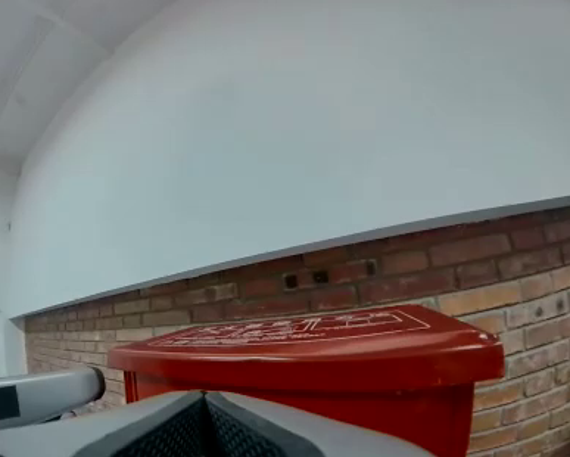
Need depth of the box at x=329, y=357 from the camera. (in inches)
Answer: About 5.5 in
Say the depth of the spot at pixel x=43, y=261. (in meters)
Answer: About 0.750 m
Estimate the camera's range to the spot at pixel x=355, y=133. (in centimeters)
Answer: About 51.0 cm
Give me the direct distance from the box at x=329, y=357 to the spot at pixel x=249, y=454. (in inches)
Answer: About 3.5 in
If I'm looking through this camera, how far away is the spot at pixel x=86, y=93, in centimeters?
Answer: About 103.8 cm
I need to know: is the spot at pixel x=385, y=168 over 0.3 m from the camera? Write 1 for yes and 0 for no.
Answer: 1
